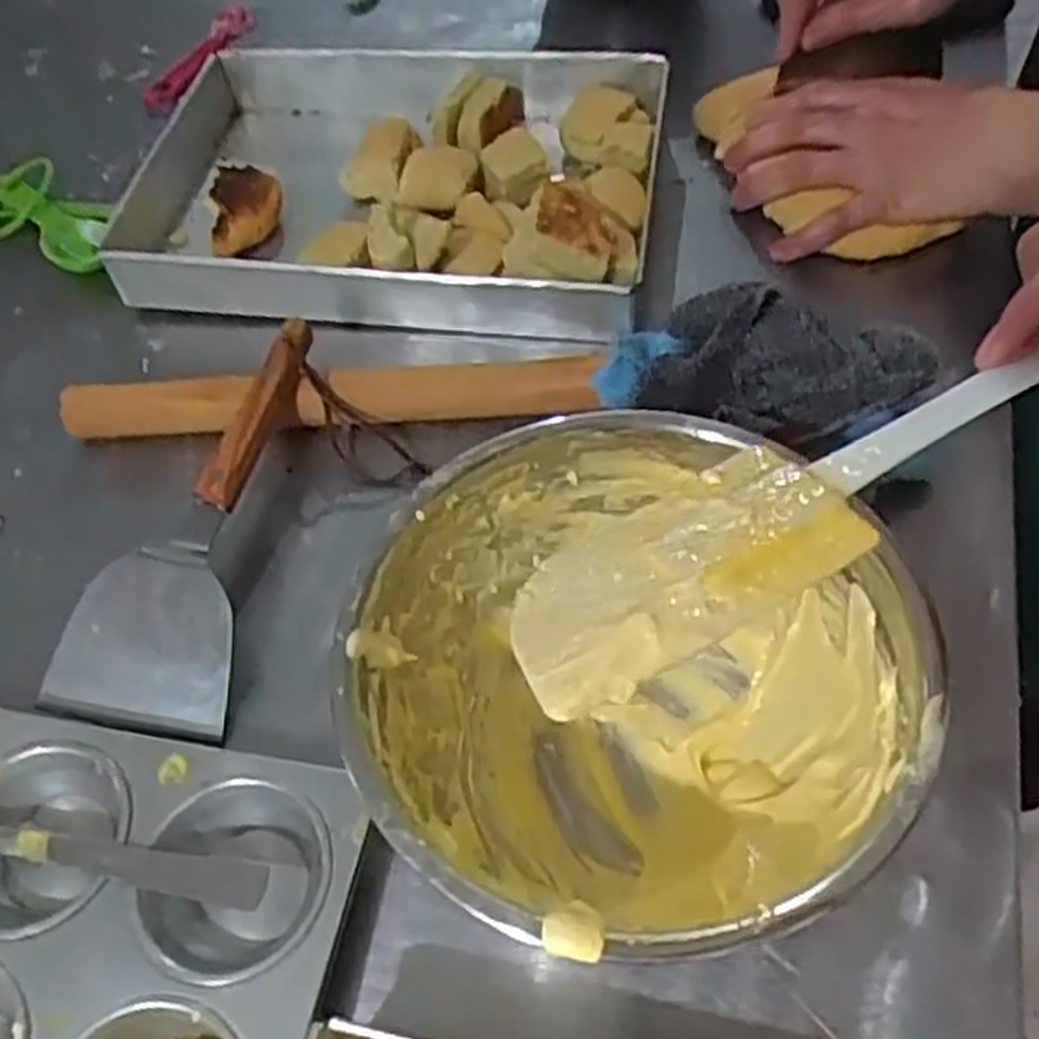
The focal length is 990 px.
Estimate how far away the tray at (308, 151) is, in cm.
60.9
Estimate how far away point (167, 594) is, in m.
0.451
